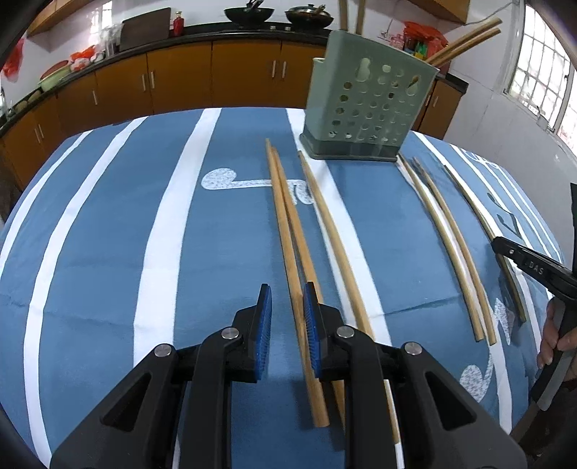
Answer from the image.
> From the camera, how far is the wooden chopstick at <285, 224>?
6.4 inches.
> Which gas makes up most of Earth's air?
Nitrogen
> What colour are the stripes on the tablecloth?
White
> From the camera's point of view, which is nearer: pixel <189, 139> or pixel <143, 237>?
Pixel <143, 237>, by the look of it.
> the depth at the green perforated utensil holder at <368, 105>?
Close to 7.4 inches.
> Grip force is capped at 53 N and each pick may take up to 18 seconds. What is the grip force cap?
The grip force is capped at 53 N.
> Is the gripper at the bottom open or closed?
The gripper is open, with a gap between its two fingers.
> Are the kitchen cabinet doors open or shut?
Shut
